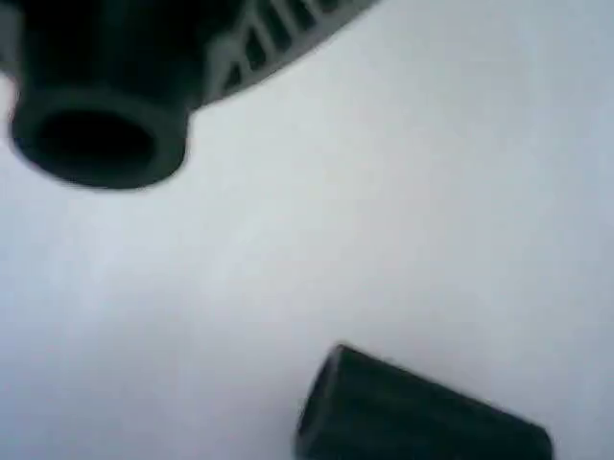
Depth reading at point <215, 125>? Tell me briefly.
The distance between the lens and point <215, 125> is 0.175 metres.
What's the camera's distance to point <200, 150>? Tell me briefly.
Along the camera's viewing axis, point <200, 150> is 0.180 metres out.
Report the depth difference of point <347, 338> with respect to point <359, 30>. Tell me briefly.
The extra depth of point <347, 338> over point <359, 30> is 0.056 metres.
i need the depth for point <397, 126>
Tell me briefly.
The depth of point <397, 126> is 0.172 metres.
